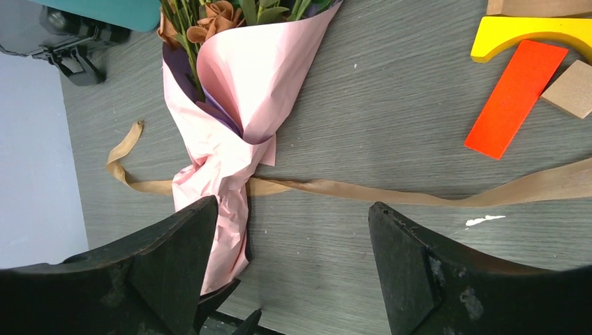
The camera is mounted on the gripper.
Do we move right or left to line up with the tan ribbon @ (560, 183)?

right

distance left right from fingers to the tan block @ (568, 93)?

right by 6.3 in

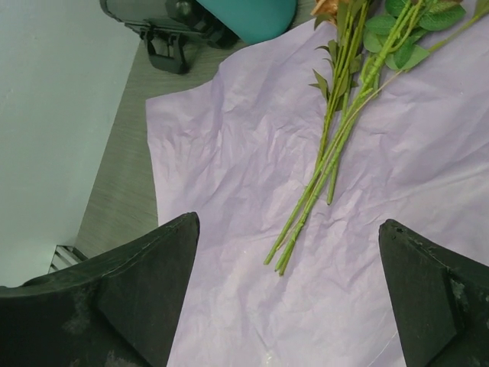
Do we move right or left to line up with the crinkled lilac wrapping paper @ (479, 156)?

right

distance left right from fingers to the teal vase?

left by 1.8 in

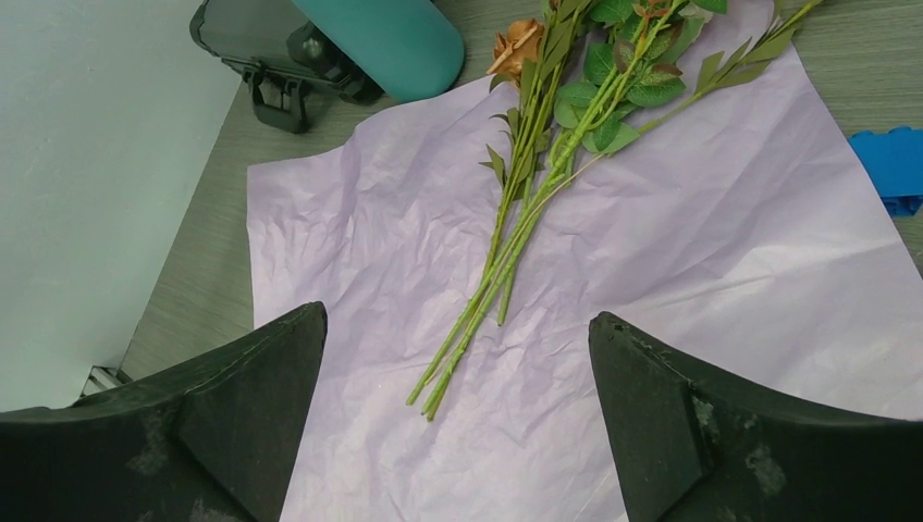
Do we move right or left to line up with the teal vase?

left

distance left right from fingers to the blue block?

right by 9.3 in

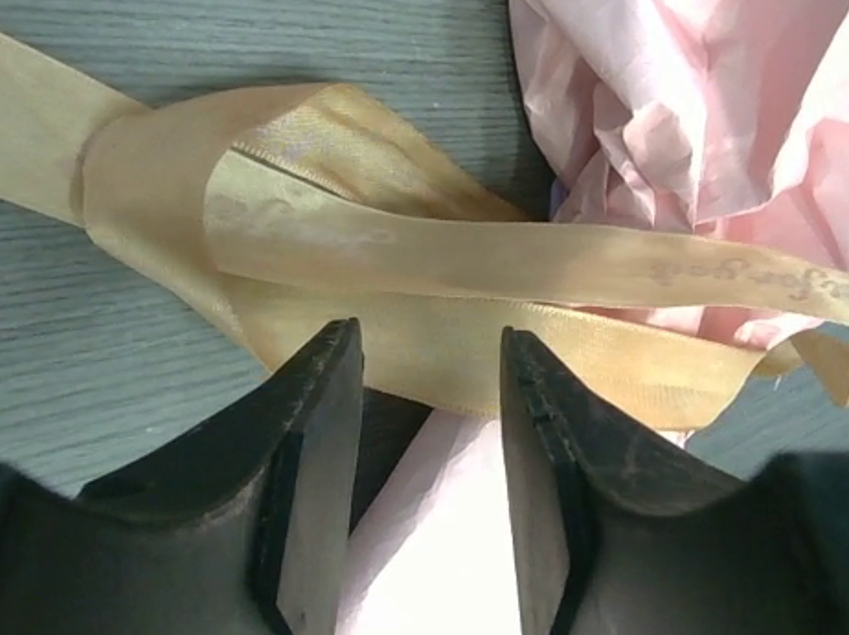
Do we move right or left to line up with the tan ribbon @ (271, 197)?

left

